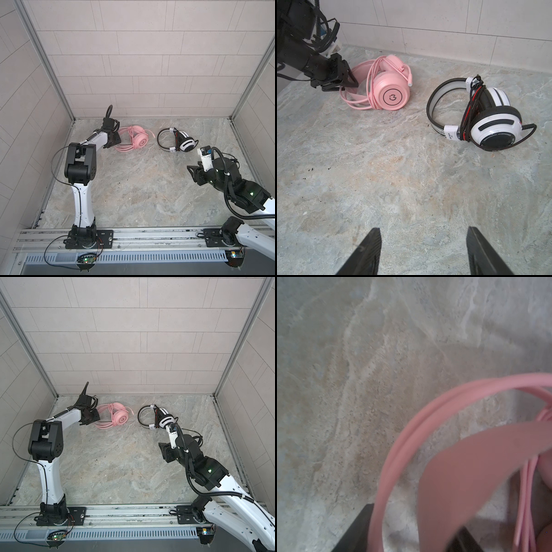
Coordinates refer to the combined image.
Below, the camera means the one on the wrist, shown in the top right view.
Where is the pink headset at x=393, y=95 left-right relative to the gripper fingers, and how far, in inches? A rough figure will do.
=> left: 3
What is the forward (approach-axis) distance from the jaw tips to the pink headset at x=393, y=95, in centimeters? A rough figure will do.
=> 38
